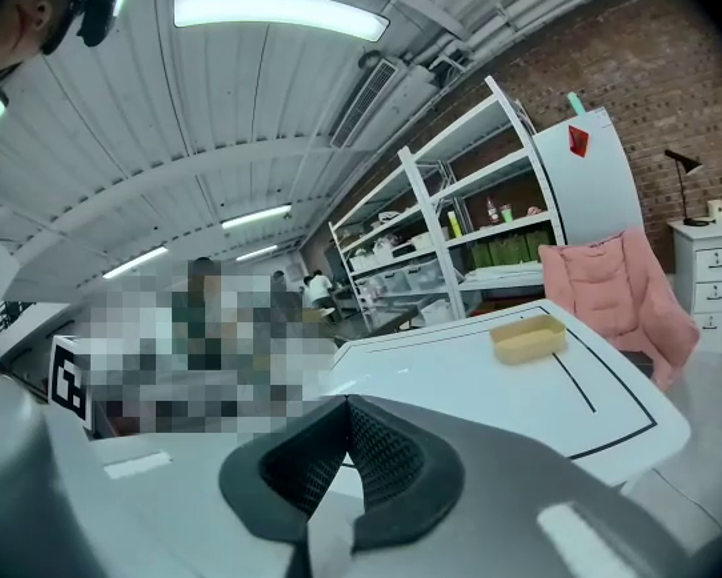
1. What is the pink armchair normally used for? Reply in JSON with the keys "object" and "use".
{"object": "pink armchair", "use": "sitting on"}
2. Tell me the distance from the viewpoint to the table located at (456, 376). Answer in a sentence.
The distance between the lens and the table located at (456, 376) is 0.42 metres.
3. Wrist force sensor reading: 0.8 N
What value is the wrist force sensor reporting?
The wrist force sensor is reporting 0.8 N.
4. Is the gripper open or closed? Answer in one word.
Closed
5. In this picture, how far from the camera is the spot at pixel (328, 204)? Answer in a sentence.
The camera is separated from the spot at pixel (328, 204) by 4.64 metres.
6. what is distance of the spot at pixel (462, 189) to the camera
Answer in a sentence.
The spot at pixel (462, 189) appears at a camera distance of 1.61 metres.
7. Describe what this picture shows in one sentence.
A robot gripper's view of a workshop-like room with a white table holding a shallow yellow container, a pink armchair, white shelves full of items and a brick wall.
